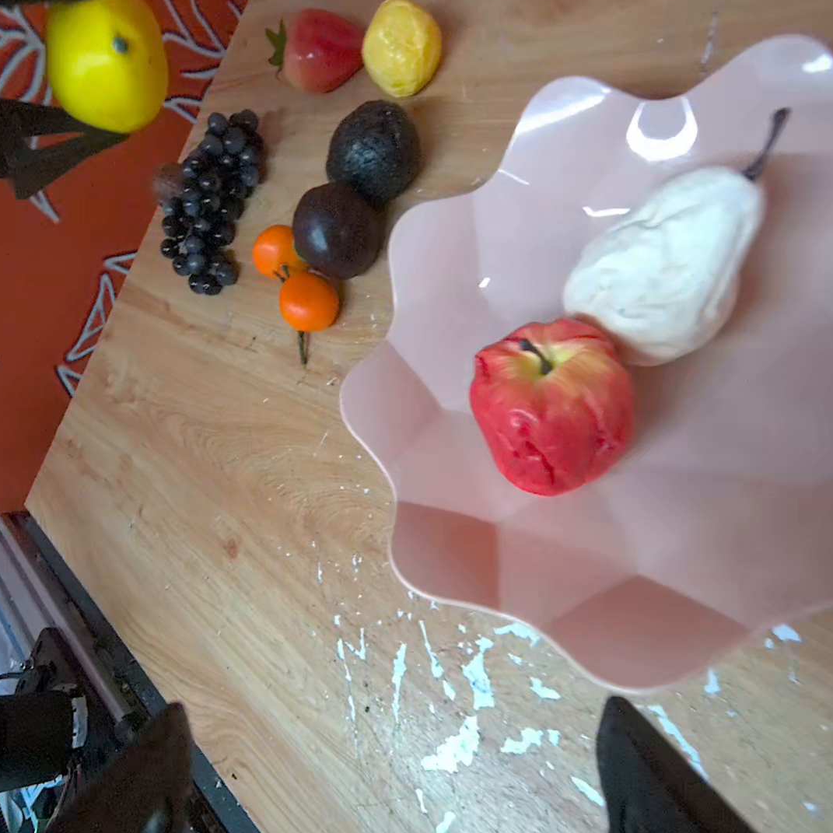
(1) Reading the photo right to left like a line of Arabic text, do you come to the pink scalloped bowl at pixel x=799, y=488 before or after the photo's centre?
Solution: before
(2) Measuring the yellow lemon at pixel x=105, y=47's sideways offset from the gripper along the camera's left-to-right axis, is it negative or positive?
Solution: negative
(3) If the arm is centered on the yellow lemon at pixel x=105, y=47 and needs to be centered on the small yellow fruit at pixel x=400, y=50, does it move left or right in the camera view?
Solution: right
(4) If this photo were rotated a full 360 degrees, would the red apple at pixel x=551, y=388 end up to the left or right of the small yellow fruit at pixel x=400, y=50?
Solution: right
(5) Suppose the pink scalloped bowl at pixel x=799, y=488 and a cup placed at the exact middle of the image trade positions. Which way does the pink scalloped bowl at pixel x=799, y=488 travel, right or left?
Solution: left
(6) Suppose the red apple at pixel x=551, y=388 gets nudged to the left in the picture; would it end up more centred?
Solution: yes
